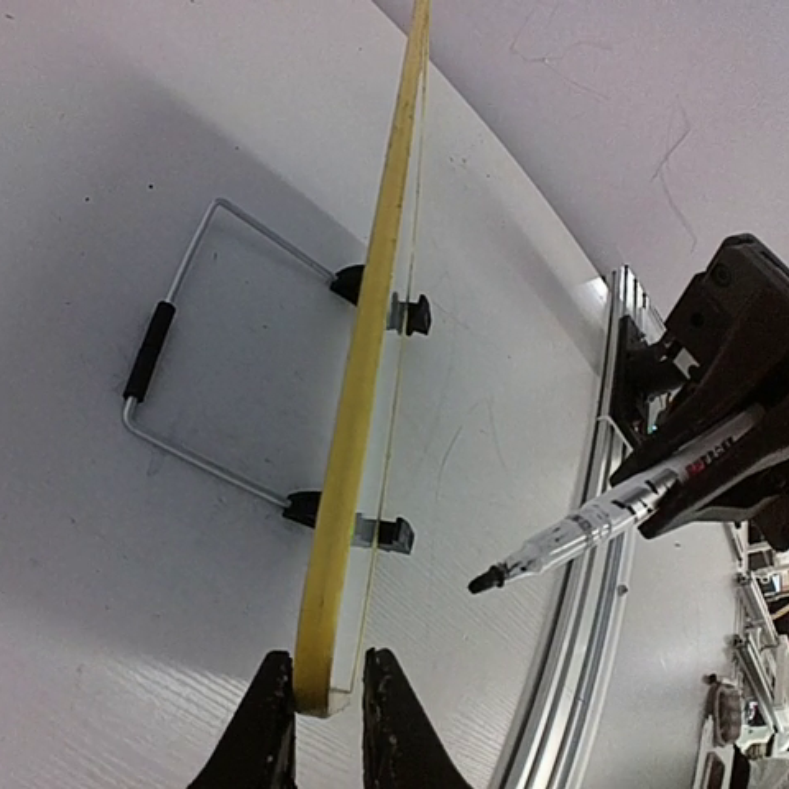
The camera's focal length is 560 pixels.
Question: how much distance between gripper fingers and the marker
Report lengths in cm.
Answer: approx. 7.2 centimeters

